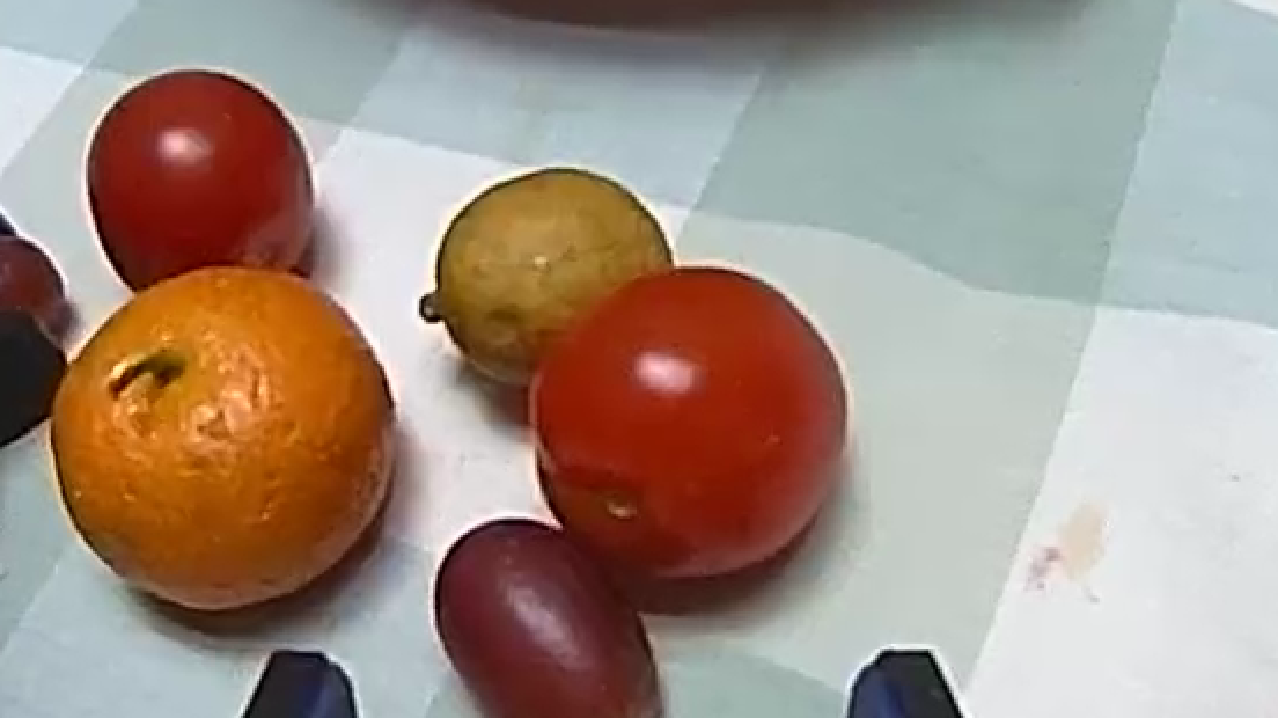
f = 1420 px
If an outpainting tool extended the scene outward past the large orange at pixel 218,431, away from the red tomato at pixel 695,399, which border would grow, left or right?
Answer: left
Where should a highlight box go to cover the large orange at pixel 218,431, right or left?
Answer: left
